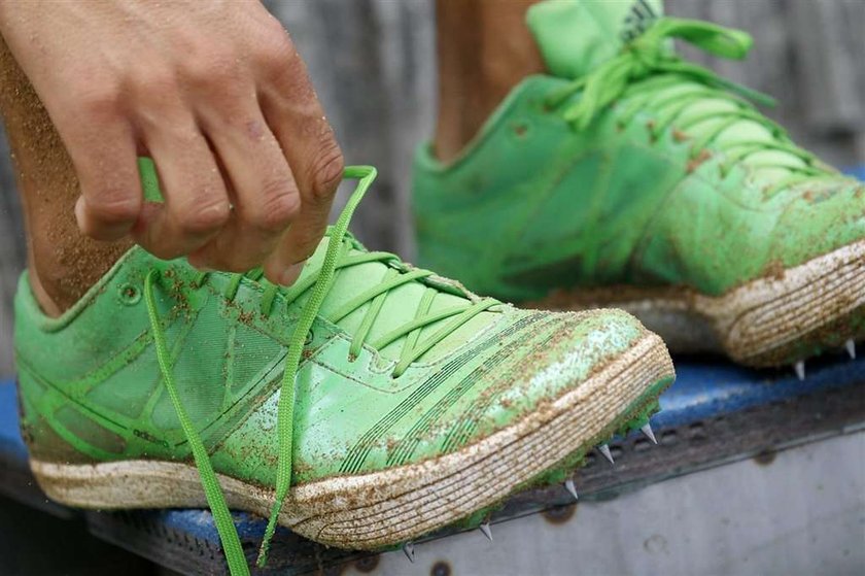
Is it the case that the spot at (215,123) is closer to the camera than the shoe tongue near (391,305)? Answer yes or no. yes
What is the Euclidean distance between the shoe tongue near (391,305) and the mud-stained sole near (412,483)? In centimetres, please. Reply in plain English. The distance of the shoe tongue near (391,305) from the mud-stained sole near (412,483) is about 10.1 centimetres.
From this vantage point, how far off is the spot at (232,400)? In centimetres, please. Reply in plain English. The range from the camera to the spot at (232,400) is 83.3 centimetres.
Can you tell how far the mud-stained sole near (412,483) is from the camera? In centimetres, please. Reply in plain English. The mud-stained sole near (412,483) is at a depth of 77.5 centimetres.
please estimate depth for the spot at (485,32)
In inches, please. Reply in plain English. The camera is separated from the spot at (485,32) by 45.0 inches.
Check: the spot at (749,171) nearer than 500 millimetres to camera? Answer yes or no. no
